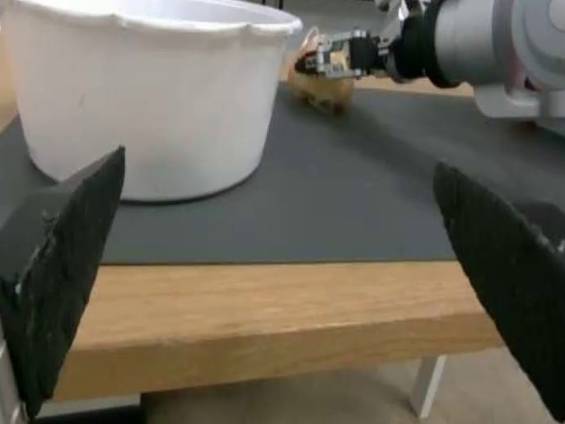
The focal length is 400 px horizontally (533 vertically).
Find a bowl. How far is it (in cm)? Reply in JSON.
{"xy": [140, 82], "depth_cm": 24.0}
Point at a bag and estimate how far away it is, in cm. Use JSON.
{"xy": [323, 89], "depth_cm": 49.5}
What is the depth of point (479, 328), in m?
0.252
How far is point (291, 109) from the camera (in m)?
0.501
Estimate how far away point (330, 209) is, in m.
0.309
